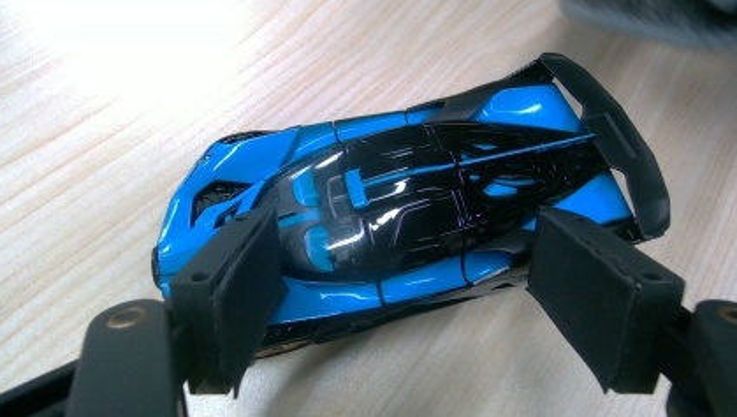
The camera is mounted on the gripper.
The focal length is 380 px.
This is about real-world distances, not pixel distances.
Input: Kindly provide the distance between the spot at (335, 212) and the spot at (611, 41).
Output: About 16.9 centimetres.
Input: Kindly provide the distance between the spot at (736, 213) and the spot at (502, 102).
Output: About 10.6 centimetres.
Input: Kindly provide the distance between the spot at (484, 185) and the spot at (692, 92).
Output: About 13.7 centimetres.
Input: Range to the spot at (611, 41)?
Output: About 18.3 centimetres.
